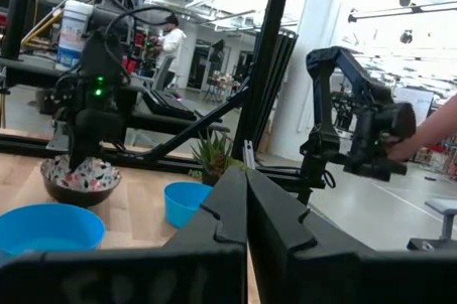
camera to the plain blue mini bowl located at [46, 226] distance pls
41.1 centimeters
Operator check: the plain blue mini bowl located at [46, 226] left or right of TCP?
Left
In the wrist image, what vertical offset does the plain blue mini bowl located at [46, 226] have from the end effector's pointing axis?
20.5 centimeters down
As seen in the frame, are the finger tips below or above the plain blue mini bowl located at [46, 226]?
Above
